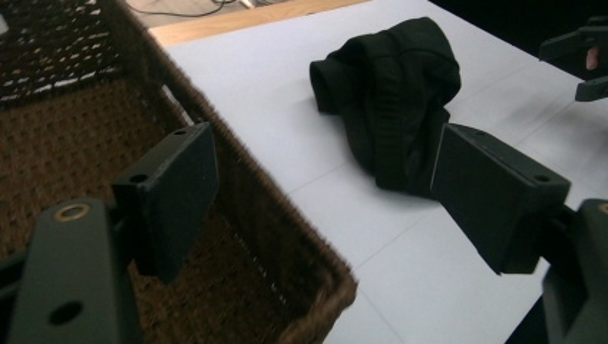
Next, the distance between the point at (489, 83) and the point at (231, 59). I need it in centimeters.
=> 39.2cm
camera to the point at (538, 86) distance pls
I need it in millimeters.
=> 496mm
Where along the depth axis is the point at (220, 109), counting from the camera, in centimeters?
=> 35.6cm
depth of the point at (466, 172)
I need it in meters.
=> 0.093m
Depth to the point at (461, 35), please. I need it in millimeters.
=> 579mm
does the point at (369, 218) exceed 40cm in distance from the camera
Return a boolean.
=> False
